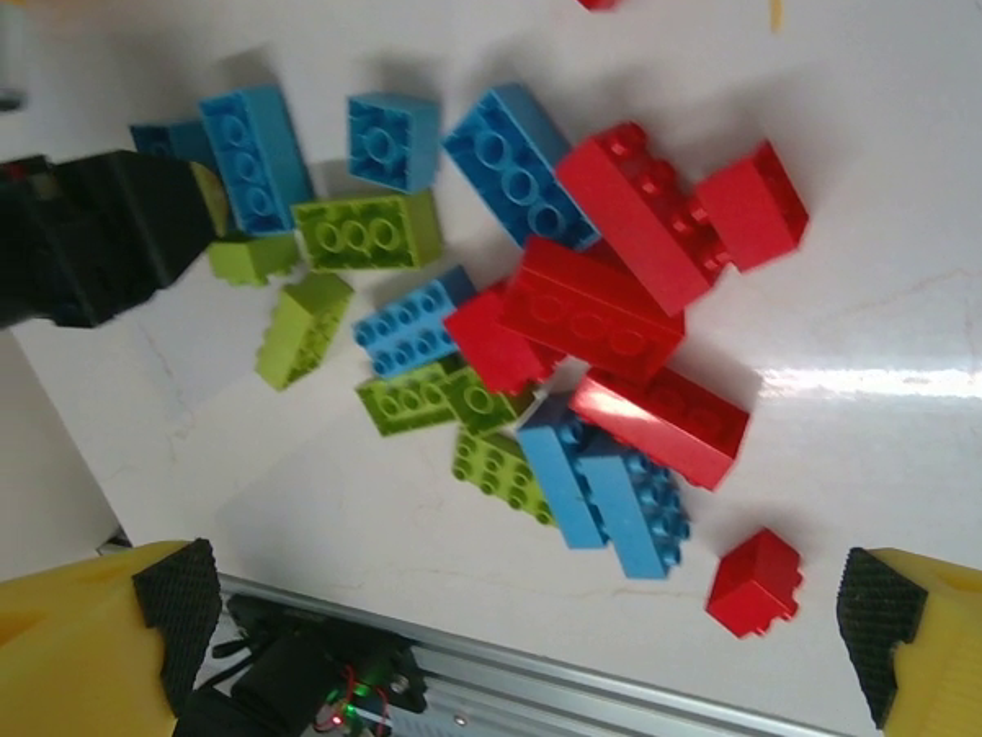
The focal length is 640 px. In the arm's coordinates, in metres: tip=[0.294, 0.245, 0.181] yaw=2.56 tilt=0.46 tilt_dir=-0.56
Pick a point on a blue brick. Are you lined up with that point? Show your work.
Blue brick: pixel (507, 147)
Where the gripper would land: (724, 270)
Error right in the picture ≈ -0.081 m
Error up in the picture ≈ 0.030 m
Picture right, in the arm's axes = (cos(yaw), sin(yaw)) = (cos(2.56), sin(2.56)) = (-0.836, 0.549)
Picture up, in the arm's axes = (-sin(yaw), cos(yaw)) = (-0.549, -0.836)
Move = error right · picture right + error up · picture up = -0.081 · (-0.836, 0.549) + 0.030 · (-0.549, -0.836) = (0.051, -0.070) m
New position = tip + move = (0.294, 0.245) + (0.051, -0.070) = (0.345, 0.175) m
Distance to move = √(0.051² + (-0.070)²) = 0.087 m
Lined up (within 0.02 m)? 0.087 ≥ 0.02, so no
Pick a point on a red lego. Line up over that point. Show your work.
Red lego: pixel (626, 190)
Where the gripper would land: (724, 270)
Error right in the picture ≈ -0.033 m
Error up in the picture ≈ 0.024 m
Picture right, in the arm's axes = (cos(yaw), sin(yaw)) = (cos(2.56), sin(2.56)) = (-0.836, 0.549)
Picture up, in the arm's axes = (-sin(yaw), cos(yaw)) = (-0.549, -0.836)
Move = error right · picture right + error up · picture up = -0.033 · (-0.836, 0.549) + 0.024 · (-0.549, -0.836) = (0.014, -0.038) m
New position = tip + move = (0.294, 0.245) + (0.014, -0.038) = (0.308, 0.207) m
Distance to move = √(0.014² + (-0.038)²) = 0.040 m
Lined up before moving (within 0.02 m)? 0.040 ≥ 0.02, so no
